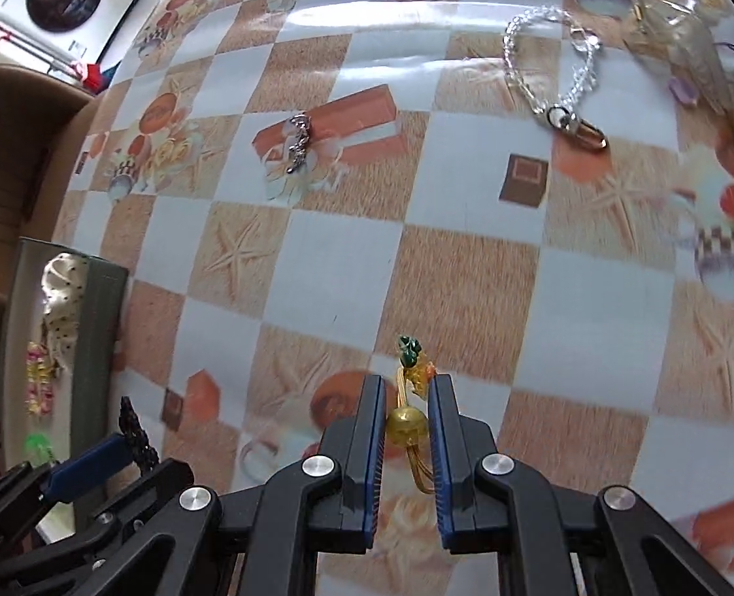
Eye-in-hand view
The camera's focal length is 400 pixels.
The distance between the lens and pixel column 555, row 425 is 15.5 centimeters.
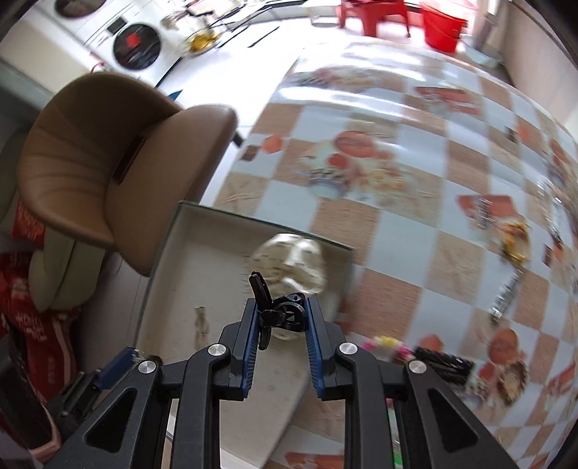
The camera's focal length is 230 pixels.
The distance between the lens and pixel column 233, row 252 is 25.7 centimeters.
